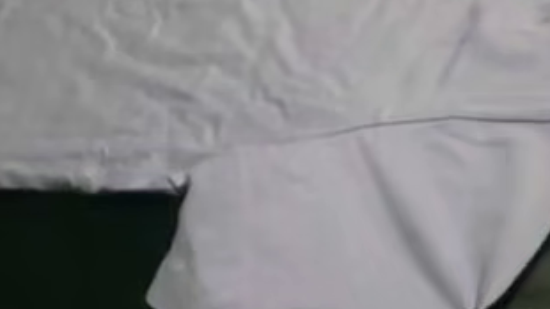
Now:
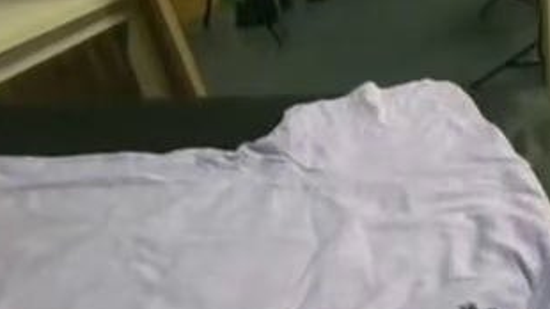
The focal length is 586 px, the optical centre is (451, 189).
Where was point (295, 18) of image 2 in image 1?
out of view
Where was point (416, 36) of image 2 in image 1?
out of view
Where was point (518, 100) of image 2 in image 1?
out of view
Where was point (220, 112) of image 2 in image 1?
out of view
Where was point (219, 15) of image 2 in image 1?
out of view
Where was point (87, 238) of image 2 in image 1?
out of view
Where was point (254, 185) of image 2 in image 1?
out of view
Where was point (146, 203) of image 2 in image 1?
out of view
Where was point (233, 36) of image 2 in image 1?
out of view
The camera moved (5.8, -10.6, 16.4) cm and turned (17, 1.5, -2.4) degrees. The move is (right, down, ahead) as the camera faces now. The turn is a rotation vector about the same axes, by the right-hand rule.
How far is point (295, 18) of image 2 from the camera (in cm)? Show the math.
Match in image 1: out of view, so can't triangulate
Depth ≈ 358.3 cm
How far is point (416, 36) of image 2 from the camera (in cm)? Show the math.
Match in image 1: out of view, so can't triangulate
Depth ≈ 307.4 cm
